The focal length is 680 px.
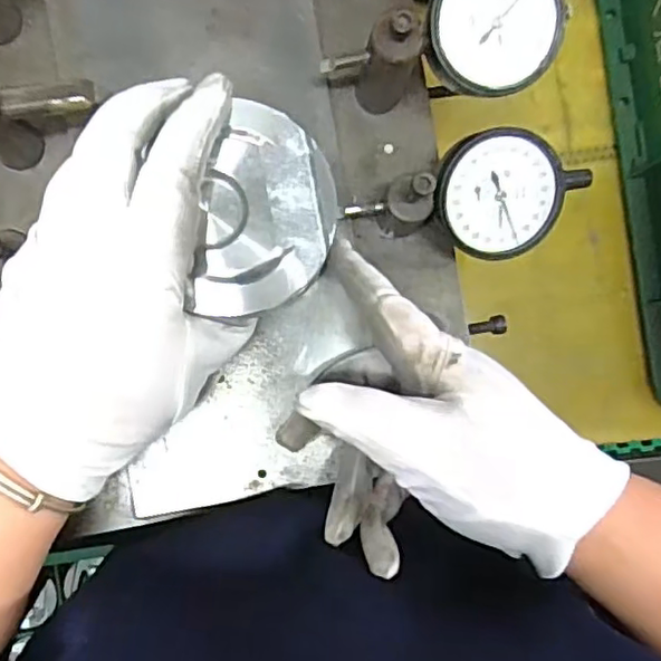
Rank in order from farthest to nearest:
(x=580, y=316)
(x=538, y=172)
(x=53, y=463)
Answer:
(x=580, y=316), (x=538, y=172), (x=53, y=463)

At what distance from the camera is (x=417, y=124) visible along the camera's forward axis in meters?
0.34

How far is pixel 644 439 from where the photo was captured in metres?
0.49

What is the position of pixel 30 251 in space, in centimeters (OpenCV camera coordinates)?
(-10.9, -2.8, 24.4)

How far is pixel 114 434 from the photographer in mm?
238

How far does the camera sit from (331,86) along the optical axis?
0.34 m

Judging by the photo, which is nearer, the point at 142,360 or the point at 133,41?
the point at 142,360

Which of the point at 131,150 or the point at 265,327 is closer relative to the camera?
the point at 131,150

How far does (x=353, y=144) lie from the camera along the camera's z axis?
1.098ft

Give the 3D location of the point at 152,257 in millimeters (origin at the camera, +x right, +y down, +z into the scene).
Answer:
(-62, -25, 236)

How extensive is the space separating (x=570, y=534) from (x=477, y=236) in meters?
0.14

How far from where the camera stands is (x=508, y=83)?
0.964ft

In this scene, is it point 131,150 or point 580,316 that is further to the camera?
point 580,316

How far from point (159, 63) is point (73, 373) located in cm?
16.2

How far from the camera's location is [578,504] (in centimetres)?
23.9

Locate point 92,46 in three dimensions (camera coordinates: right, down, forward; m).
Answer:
(-0.111, -0.131, 0.319)

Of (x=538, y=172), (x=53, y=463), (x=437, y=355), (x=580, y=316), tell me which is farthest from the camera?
(x=580, y=316)

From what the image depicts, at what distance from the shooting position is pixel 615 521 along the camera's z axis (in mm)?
242

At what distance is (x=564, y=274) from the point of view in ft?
1.63

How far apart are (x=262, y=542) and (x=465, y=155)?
0.604 ft

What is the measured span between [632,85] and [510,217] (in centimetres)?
25.0

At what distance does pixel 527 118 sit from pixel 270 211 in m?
0.31

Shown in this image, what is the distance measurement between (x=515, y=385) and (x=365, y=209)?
4.14 inches
